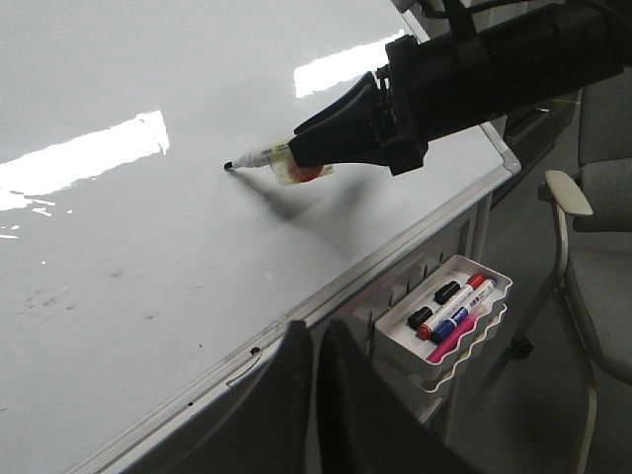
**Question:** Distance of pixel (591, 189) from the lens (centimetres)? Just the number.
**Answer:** 107.8

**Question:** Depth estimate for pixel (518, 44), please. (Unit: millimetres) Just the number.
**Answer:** 284

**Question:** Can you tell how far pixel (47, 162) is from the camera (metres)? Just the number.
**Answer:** 0.310

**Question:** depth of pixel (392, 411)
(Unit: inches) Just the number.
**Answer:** 3.0

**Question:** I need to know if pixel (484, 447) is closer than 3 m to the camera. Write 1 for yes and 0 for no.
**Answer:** 1

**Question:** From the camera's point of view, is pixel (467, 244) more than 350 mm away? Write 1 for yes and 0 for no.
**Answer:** 1

